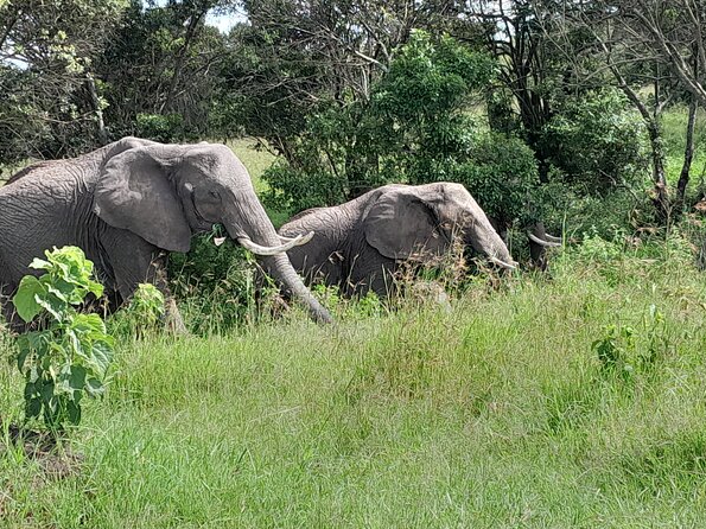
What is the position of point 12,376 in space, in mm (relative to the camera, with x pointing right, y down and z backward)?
(-1971, 649, -10289)

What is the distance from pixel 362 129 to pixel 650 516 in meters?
18.9

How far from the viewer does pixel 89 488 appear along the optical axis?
790cm

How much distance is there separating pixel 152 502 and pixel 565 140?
19.8m

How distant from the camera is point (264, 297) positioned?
680 inches

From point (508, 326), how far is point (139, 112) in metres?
26.9

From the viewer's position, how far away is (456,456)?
9083mm

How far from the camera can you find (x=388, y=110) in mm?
24723

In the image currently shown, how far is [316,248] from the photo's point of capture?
21.9 m

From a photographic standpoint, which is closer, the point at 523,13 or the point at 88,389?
the point at 88,389

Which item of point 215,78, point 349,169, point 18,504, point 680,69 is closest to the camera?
point 18,504

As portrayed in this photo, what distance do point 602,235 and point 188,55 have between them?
16137mm

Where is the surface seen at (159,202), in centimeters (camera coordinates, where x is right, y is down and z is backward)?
(-189, -61, -1742)

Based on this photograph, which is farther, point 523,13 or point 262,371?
point 523,13

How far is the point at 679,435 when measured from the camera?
8787mm

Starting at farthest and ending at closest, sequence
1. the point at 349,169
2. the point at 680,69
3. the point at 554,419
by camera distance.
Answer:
1. the point at 349,169
2. the point at 680,69
3. the point at 554,419

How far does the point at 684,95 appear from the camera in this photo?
120 feet

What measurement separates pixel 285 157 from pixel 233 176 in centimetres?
1487

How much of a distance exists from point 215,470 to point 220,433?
3.70ft

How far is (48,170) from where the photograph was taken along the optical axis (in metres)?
19.4

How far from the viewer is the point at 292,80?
3012 centimetres

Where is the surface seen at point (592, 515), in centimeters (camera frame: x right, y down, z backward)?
(104, 109, -774)
